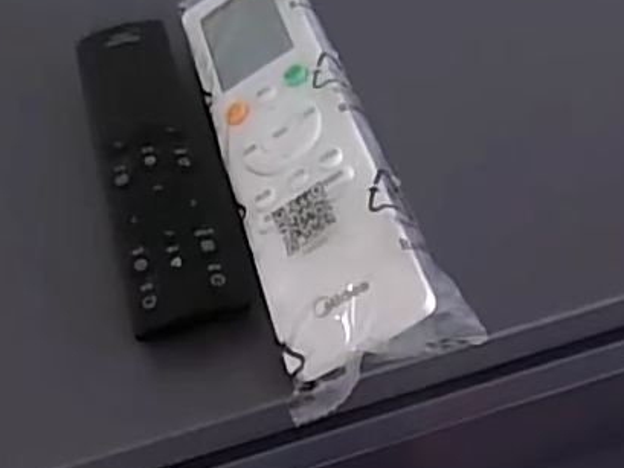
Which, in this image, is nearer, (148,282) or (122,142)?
(148,282)

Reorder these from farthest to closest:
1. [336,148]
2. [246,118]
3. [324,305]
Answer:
1. [246,118]
2. [336,148]
3. [324,305]

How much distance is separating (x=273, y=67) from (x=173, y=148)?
1.91 inches

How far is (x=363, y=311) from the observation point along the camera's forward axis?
0.826ft

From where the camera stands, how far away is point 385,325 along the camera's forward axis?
0.25m

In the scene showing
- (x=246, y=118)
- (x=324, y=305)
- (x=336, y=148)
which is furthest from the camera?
(x=246, y=118)

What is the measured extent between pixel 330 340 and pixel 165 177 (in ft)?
0.31

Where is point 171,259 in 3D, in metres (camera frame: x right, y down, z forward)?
(-0.046, 0.009, 0.289)

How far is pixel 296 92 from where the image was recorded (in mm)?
318

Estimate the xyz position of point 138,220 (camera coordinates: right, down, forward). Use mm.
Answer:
(-59, -5, 301)

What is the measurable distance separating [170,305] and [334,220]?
6.0cm

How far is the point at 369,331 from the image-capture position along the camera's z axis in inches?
9.90

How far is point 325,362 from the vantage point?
0.838 feet

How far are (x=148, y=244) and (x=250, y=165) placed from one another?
0.05 meters

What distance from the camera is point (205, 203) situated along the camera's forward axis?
30.6 centimetres

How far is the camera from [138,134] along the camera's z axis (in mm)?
325

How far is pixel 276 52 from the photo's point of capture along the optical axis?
337mm

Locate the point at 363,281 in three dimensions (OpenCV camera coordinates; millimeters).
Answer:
(15, 14, 260)

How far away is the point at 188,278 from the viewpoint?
0.940 ft

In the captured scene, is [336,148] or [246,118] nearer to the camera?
[336,148]

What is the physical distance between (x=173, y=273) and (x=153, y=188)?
0.127 ft

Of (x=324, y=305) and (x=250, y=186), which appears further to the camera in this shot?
(x=250, y=186)

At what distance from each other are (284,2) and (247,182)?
83 millimetres
